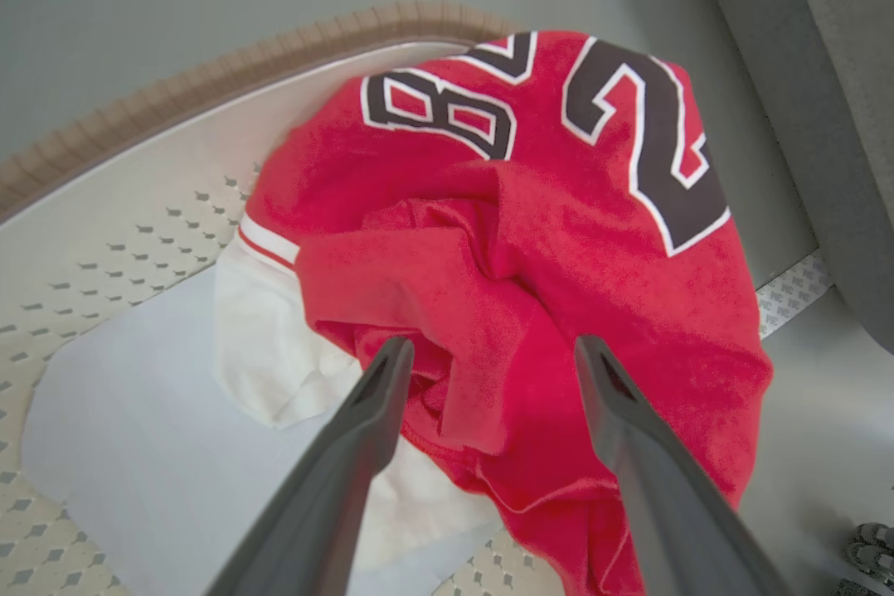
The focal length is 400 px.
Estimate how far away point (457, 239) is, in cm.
13.9
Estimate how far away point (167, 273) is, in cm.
18.8
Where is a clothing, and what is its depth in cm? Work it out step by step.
Location: (489, 215)
Opposite edges: (389, 72), (744, 487)
Size in the image = √((744 − 389)² + (487 − 72)²) = 546 px
True size ≈ 20.2 cm
Depth = focal length × true size ÷ size in the image = 400 × 20.2 ÷ 546 = 14.8 cm
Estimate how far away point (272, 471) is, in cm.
21.0
